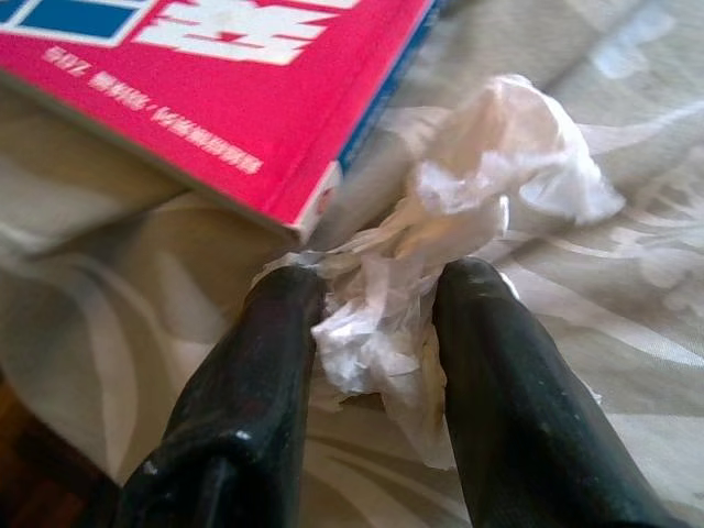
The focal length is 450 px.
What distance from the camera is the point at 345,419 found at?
9.2 cm

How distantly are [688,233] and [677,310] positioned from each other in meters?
0.017

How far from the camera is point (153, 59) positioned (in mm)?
86

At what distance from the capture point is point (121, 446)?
0.111 metres

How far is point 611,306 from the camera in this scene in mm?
94

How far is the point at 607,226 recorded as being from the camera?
9.7cm

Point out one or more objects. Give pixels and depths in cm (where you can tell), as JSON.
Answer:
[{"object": "crumpled white tissue", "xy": [495, 154]}, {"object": "pink-backed comic book", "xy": [221, 77], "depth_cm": 8.6}]

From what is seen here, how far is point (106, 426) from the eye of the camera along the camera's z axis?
11.1 cm

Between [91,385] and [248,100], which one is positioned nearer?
[248,100]

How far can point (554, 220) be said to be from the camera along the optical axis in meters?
0.100

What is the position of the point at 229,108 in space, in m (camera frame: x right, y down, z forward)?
(-0.023, -0.029, 0.084)

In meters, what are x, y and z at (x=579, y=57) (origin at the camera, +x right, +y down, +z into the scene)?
(0.052, -0.046, 0.098)

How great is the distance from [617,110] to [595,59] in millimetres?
13

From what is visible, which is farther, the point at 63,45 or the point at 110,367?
the point at 110,367

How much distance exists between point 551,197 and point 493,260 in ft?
0.061

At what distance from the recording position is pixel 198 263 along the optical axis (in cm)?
9.9

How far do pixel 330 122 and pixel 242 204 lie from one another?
0.91 inches
